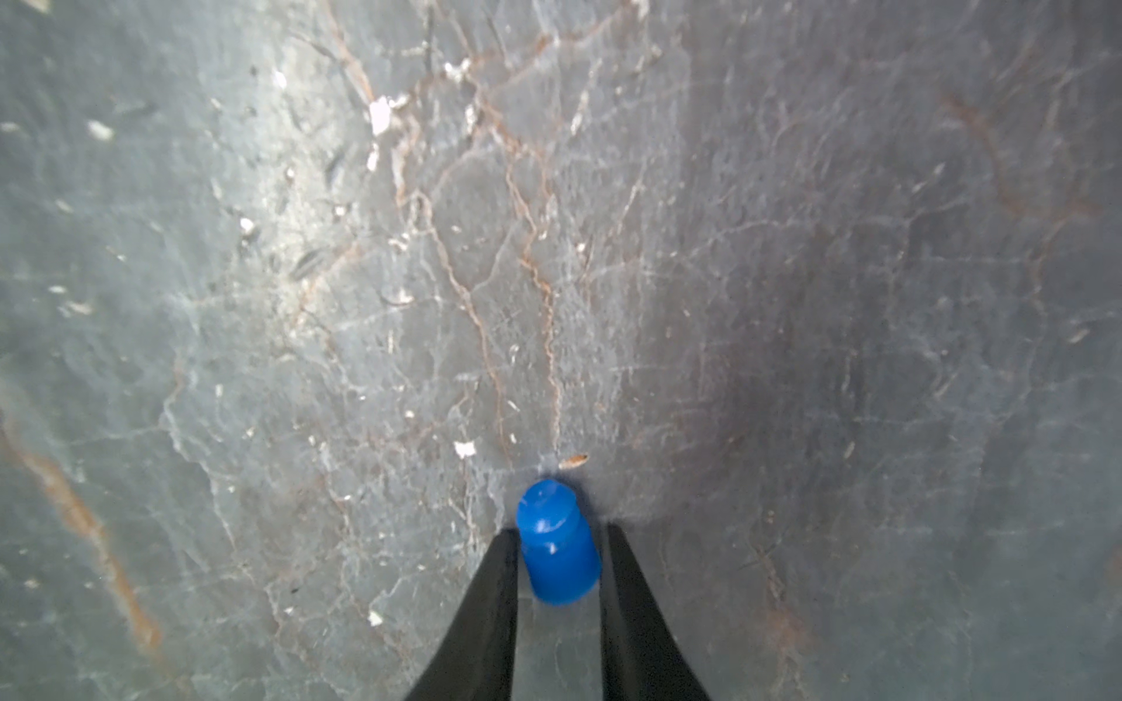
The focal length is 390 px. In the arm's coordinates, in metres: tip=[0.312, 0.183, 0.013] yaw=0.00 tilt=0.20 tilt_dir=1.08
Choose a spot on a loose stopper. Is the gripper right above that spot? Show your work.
Loose stopper: at (557, 555)
Going straight down, the gripper lands at: (554, 563)
Gap right in the picture ≈ 0.000 m
Gap up in the picture ≈ 0.007 m
Picture right, in the arm's axes = (cos(yaw), sin(yaw)) = (cos(0.00), sin(0.00)) = (1.000, 0.000)
Picture up, in the arm's axes = (-sin(yaw), cos(yaw)) = (0.000, 1.000)
Move = gap right × picture right + gap up × picture up = 0.000 × (1.000, 0.000) + 0.007 × (0.000, 1.000) = (0.000, 0.007) m
New position = tip + move = (0.312, 0.183) + (0.000, 0.007) = (0.312, 0.190) m
Length of the move = √(0.000² + 0.007²) = 0.007 m
Lined up (within 0.02 m)? 0.007 < 0.02, so yes
